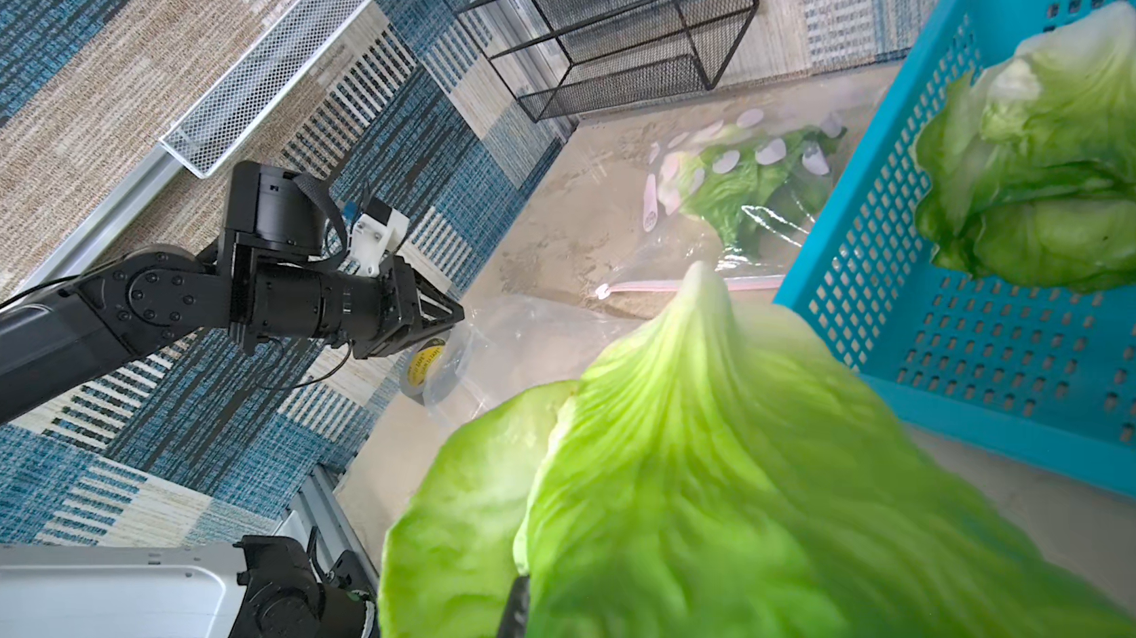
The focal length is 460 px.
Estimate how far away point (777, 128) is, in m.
0.408
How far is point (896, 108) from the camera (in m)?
0.309
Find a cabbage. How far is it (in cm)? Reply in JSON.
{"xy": [1075, 123], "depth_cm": 25.0}
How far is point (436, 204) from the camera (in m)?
0.781
